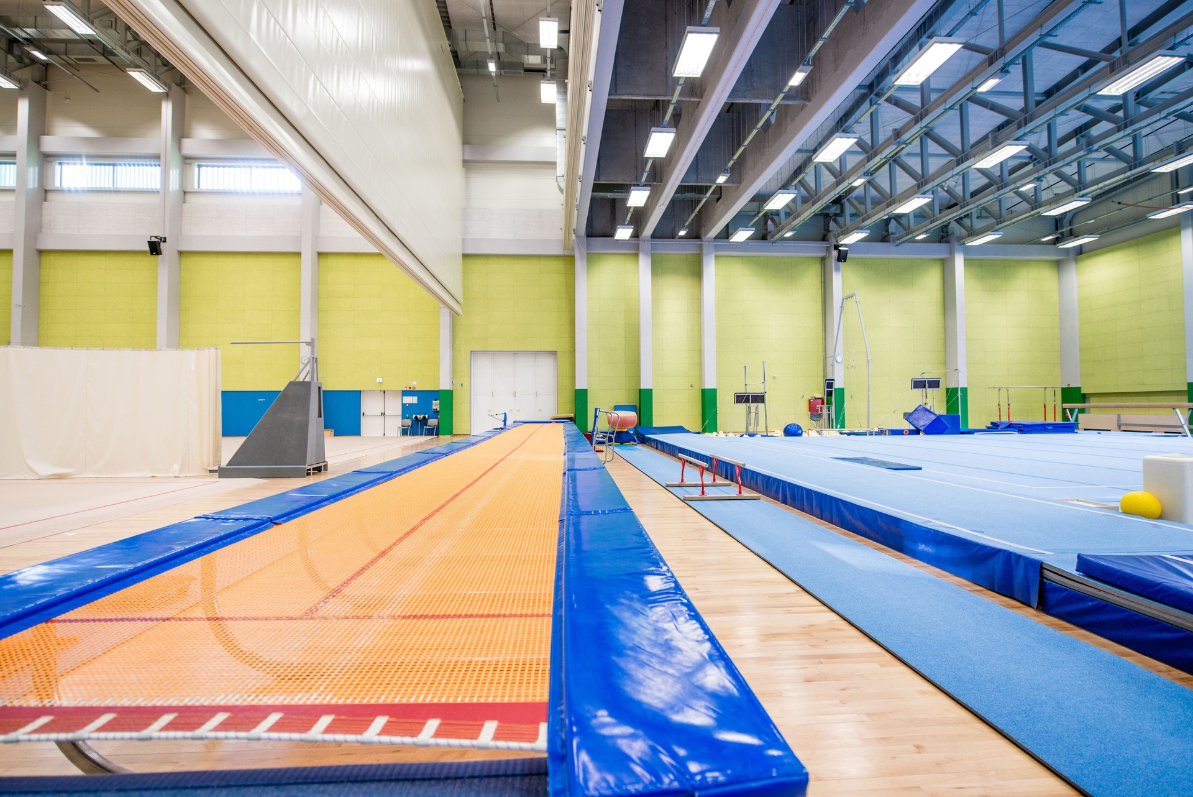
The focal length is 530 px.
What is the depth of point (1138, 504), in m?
3.523
